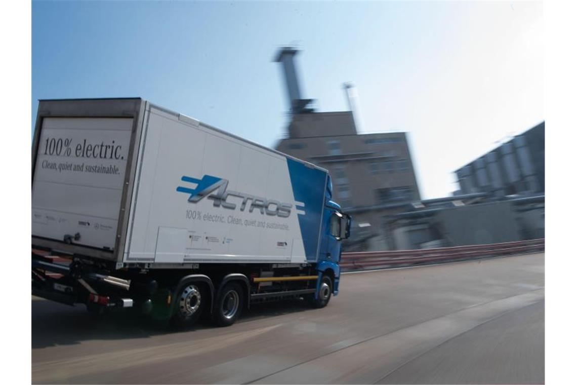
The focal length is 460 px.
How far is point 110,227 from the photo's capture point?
6.48 m

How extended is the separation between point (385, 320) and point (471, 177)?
28.5m

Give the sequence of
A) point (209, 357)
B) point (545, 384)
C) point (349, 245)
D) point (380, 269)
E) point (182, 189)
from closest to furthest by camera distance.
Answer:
point (545, 384), point (209, 357), point (182, 189), point (380, 269), point (349, 245)

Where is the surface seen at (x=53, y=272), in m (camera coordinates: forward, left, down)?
(7.02, 3.58, 1.22)

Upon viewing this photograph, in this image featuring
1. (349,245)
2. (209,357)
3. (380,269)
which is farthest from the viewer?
(349,245)

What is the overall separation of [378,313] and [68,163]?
7.02 metres

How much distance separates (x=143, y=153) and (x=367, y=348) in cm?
440

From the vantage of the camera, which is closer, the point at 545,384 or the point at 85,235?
the point at 545,384

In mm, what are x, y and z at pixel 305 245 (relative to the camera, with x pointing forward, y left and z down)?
(10805, -398, 1243)

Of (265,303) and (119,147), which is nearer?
(119,147)

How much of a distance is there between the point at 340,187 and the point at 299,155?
5672mm

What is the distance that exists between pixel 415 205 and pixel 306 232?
24.1 m

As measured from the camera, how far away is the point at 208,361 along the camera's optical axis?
5.85 m

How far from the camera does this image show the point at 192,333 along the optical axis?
24.8 feet

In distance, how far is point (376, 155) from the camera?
4878cm

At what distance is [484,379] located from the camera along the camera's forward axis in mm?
5305

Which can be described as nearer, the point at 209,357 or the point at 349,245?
the point at 209,357

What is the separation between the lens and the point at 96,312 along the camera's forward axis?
6719 mm

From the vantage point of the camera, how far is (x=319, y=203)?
11195mm

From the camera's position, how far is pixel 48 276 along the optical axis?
7023 millimetres

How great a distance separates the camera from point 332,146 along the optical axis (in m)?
48.8

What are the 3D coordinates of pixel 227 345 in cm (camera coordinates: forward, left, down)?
(684, 91, 228)

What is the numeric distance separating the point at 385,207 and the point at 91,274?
127ft
